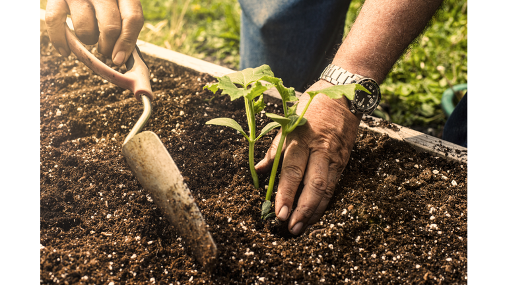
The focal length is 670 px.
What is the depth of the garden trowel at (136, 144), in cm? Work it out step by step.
Opposite edges: (65, 26), (209, 264)
True span ≈ 30.4 cm
Span in pixels = √((209 − 65)² + (264 − 26)²) = 278 px
Depth = focal length × true span / span in pixels = 670 × 30.4 / 278 = 73.3 cm
